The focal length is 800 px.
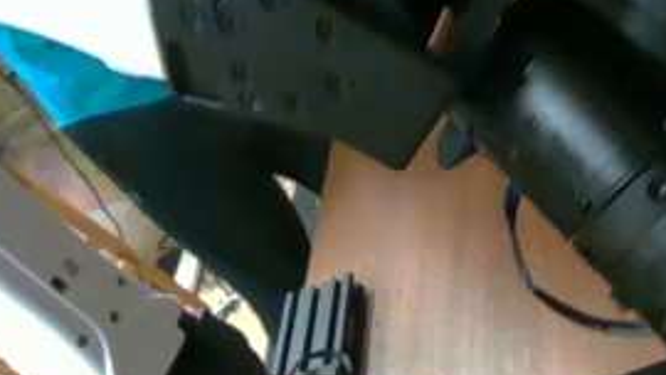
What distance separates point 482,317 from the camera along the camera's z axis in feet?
1.791

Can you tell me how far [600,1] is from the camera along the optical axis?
16.0 cm

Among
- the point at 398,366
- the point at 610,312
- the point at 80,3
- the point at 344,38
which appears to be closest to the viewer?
the point at 344,38

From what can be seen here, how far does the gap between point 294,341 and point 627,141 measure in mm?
455

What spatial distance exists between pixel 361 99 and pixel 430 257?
0.454 m

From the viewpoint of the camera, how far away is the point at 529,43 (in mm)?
184

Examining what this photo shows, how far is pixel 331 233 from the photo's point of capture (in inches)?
28.74

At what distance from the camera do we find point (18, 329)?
1.188 feet

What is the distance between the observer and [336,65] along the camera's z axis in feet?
0.588

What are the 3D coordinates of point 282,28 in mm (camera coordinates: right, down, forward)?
(-10, -35, 179)

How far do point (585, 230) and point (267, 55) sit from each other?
0.275 ft

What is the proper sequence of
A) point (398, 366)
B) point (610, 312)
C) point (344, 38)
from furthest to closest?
point (398, 366), point (610, 312), point (344, 38)

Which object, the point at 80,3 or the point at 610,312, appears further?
the point at 610,312

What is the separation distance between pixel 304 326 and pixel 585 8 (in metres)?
0.465

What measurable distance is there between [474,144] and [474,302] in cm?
37.4

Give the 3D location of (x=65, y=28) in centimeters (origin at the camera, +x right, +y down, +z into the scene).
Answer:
(-6.5, -3.9, 21.0)

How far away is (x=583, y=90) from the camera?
0.179m

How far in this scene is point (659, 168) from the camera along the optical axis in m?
0.172

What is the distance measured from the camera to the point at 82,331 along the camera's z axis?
371 millimetres

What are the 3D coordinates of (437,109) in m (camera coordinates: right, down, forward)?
(0.024, -0.017, 0.177)

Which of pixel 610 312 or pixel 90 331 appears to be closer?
pixel 90 331

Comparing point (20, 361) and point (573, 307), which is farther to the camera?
point (573, 307)
